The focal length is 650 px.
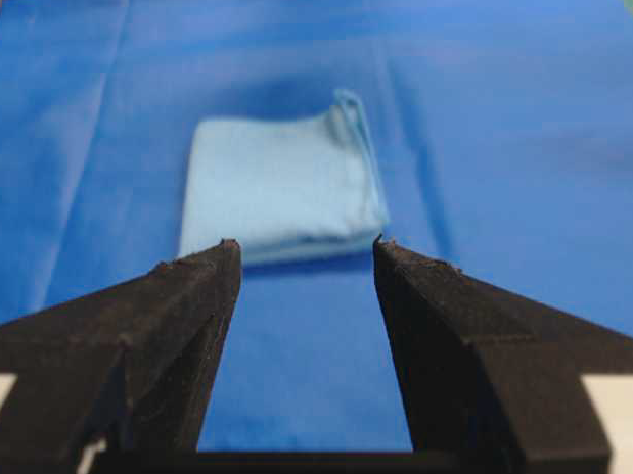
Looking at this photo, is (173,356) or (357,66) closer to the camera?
(173,356)

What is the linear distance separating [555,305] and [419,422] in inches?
12.11

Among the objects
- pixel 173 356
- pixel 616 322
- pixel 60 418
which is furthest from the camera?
pixel 616 322

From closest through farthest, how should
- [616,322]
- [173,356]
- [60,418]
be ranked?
[60,418] → [173,356] → [616,322]

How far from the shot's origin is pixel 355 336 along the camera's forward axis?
1.339 ft

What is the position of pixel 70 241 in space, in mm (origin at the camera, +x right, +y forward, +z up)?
(-185, 485, -3)

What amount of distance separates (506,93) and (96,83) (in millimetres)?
386

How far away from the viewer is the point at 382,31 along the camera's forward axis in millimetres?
648

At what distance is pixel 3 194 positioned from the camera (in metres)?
0.529

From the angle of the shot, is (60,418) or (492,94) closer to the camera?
(60,418)

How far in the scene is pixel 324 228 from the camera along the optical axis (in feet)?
1.516

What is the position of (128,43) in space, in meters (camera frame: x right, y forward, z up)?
(-0.197, 0.676, 0.204)

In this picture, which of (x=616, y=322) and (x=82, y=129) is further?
(x=82, y=129)

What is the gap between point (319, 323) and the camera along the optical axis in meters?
0.417

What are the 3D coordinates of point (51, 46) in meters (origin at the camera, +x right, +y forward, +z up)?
(-0.284, 0.687, 0.205)

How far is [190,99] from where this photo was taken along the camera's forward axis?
1.963 feet

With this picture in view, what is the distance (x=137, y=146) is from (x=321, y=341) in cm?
26.1

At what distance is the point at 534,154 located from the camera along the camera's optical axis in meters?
0.506

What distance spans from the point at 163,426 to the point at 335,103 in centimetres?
46.6

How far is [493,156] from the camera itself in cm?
50.8

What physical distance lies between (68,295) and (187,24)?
0.364m

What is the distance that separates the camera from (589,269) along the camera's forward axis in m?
0.426

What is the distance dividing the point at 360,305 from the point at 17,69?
46.8cm
